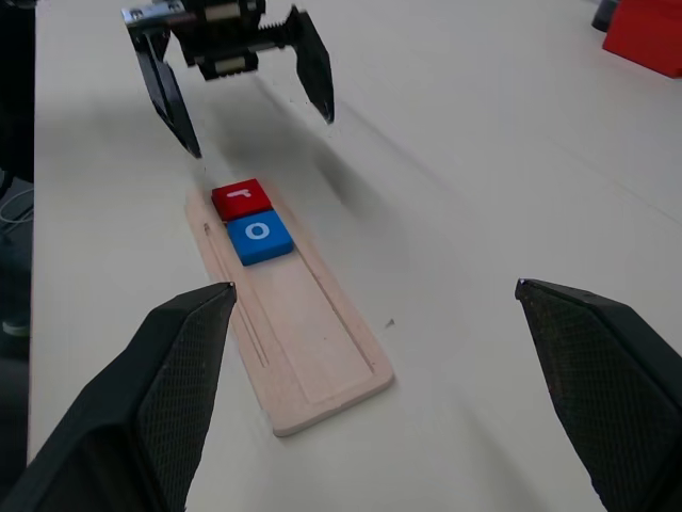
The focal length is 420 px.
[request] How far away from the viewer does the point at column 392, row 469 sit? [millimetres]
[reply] About 187 mm.
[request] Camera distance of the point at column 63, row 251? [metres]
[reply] About 0.26 m.
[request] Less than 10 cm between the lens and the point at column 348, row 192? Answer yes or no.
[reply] No.
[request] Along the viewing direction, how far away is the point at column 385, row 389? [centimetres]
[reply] About 21 cm.
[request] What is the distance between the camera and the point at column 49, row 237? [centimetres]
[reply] About 27 cm.
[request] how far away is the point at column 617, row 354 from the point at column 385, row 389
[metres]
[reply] About 0.15 m.
